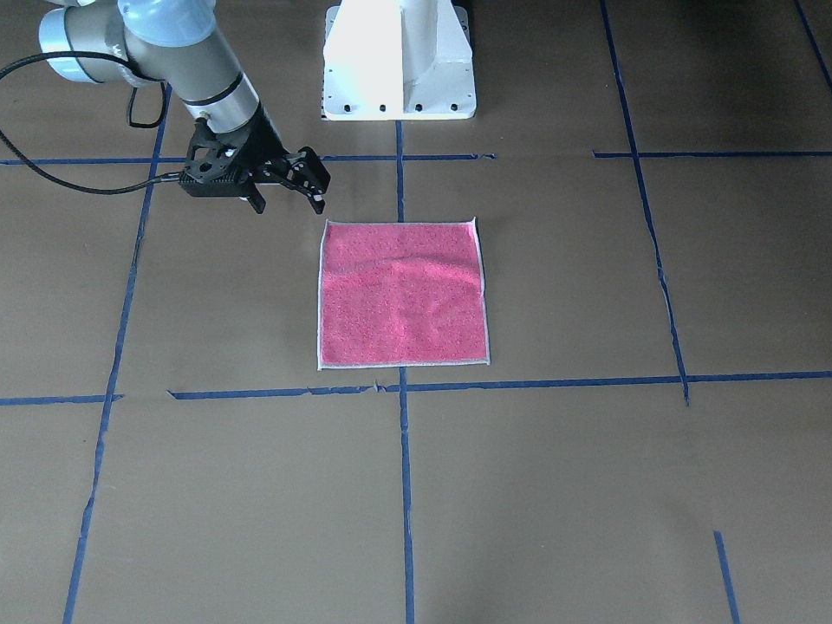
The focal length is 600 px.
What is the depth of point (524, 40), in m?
1.123
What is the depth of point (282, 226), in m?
0.932
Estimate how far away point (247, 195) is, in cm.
80.8
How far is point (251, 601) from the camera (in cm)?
72.1
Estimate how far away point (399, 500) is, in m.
0.772
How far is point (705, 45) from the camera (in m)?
1.132
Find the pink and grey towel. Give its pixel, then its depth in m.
(391, 294), 0.887 m
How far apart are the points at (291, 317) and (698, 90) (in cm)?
82.5
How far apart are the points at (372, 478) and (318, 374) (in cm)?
16.4
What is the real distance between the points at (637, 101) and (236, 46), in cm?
72.7
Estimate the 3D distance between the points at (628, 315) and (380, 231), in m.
0.397
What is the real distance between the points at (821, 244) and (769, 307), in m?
0.156
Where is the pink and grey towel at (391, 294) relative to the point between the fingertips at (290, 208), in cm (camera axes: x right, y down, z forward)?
13.7, 11.9, 4.6
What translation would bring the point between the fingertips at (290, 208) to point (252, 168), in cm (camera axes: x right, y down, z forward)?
-1.5, -2.6, -12.0
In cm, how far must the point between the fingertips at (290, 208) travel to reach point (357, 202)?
14.6
